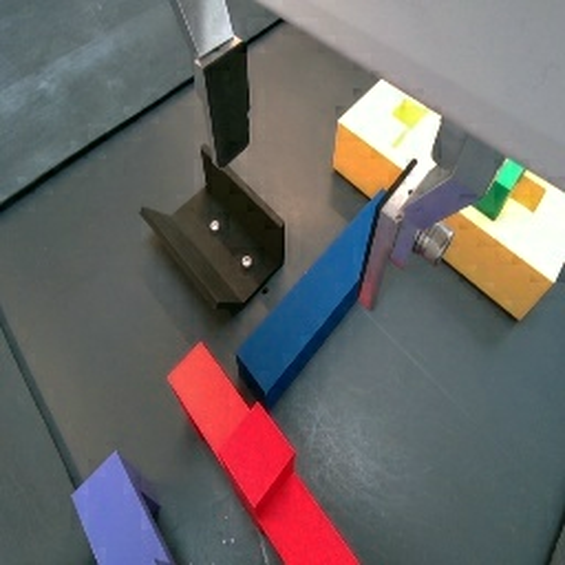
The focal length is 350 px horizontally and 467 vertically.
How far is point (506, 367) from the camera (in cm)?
30.8
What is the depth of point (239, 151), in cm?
19.0
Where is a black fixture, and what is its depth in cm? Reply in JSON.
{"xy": [217, 243], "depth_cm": 36.0}
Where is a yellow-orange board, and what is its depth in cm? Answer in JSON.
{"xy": [374, 146], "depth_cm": 35.3}
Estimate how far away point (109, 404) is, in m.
0.294
